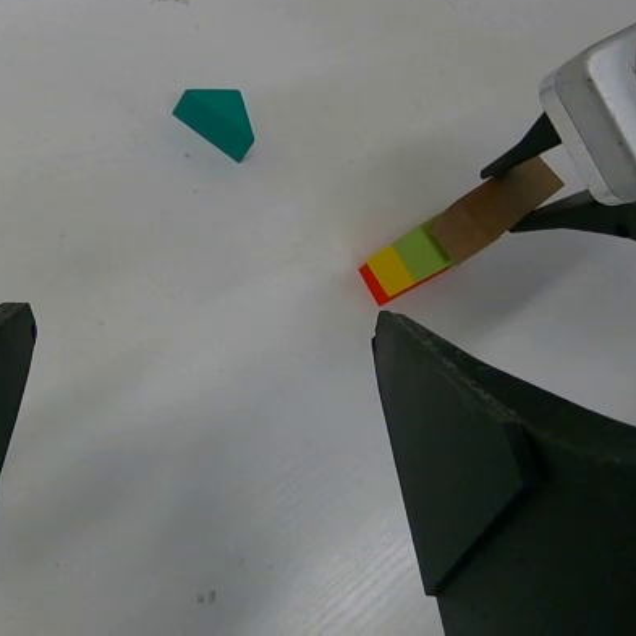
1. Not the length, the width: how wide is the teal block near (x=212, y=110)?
My estimate is 44 mm.
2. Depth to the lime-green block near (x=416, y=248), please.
Its depth is about 325 mm.
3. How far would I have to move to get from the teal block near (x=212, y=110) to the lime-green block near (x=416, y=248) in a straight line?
Close to 131 mm.
